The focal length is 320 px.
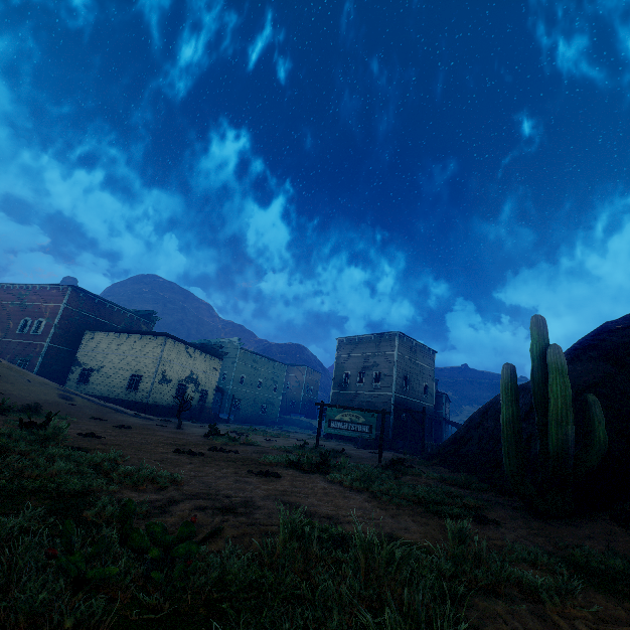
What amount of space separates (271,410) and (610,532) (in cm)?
5460

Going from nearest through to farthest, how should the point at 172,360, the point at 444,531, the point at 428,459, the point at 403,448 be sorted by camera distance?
the point at 444,531 → the point at 428,459 → the point at 403,448 → the point at 172,360

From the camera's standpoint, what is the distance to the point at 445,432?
129ft

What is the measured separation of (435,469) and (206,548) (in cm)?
1228

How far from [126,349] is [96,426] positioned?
2184cm

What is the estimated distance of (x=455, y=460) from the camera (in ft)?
43.1

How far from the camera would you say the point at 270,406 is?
2221 inches

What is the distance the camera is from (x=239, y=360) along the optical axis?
5162 centimetres

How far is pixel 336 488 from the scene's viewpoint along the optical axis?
6.48m

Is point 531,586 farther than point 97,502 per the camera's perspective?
No

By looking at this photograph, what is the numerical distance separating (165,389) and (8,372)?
14.4 m

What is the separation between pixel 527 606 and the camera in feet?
8.50

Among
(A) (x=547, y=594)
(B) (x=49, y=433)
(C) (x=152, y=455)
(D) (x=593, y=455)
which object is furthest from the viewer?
(C) (x=152, y=455)

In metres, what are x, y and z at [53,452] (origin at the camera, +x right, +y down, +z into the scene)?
(-4.34, 2.30, 5.37)

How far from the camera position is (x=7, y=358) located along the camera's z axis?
3180cm

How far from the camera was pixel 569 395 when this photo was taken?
6026 mm

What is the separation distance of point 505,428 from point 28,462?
324 inches

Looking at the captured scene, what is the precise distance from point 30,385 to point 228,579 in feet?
66.0

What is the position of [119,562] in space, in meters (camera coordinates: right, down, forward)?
(-1.40, 1.77, 2.30)

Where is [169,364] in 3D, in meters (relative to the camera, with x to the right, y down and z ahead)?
(-13.85, 4.83, 30.81)

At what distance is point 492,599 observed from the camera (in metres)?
2.60

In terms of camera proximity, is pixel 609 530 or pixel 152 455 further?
pixel 152 455

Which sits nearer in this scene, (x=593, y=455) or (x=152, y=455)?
(x=593, y=455)
